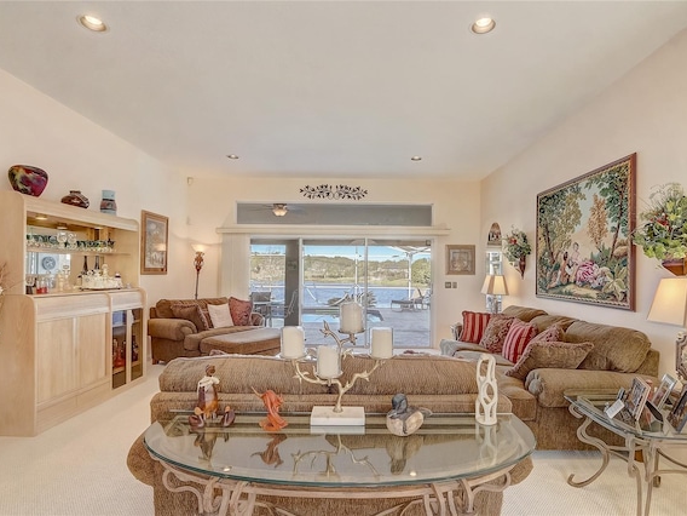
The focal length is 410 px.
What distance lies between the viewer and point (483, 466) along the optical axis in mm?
1360

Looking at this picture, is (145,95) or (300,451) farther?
(145,95)

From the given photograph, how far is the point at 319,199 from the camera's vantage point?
6844mm

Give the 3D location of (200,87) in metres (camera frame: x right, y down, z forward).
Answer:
(-1.21, -1.43, 3.46)

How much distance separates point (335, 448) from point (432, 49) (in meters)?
2.59

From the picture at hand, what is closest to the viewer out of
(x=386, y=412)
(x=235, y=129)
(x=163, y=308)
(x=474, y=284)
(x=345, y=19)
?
(x=386, y=412)

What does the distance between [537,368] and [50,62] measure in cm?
431

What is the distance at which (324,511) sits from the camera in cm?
165

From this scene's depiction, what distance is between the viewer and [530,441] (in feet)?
5.14

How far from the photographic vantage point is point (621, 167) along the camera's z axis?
10.5 feet

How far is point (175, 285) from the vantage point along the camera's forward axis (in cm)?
634

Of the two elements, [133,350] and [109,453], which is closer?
[109,453]

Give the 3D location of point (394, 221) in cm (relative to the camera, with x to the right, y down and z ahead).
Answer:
(88, -63, 688)

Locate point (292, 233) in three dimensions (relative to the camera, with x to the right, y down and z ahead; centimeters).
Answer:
(-85, -41, 678)

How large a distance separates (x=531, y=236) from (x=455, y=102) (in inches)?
82.4

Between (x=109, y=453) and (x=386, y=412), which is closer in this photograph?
(x=386, y=412)

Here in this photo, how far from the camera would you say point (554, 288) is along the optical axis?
4239mm

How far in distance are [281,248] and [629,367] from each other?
5.24 meters

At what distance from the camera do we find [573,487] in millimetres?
2420

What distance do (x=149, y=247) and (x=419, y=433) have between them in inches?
197

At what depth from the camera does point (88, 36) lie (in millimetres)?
2755

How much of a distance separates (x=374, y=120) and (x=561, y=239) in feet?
7.46

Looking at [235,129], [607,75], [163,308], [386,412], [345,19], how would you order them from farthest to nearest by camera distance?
[163,308] → [235,129] → [607,75] → [345,19] → [386,412]
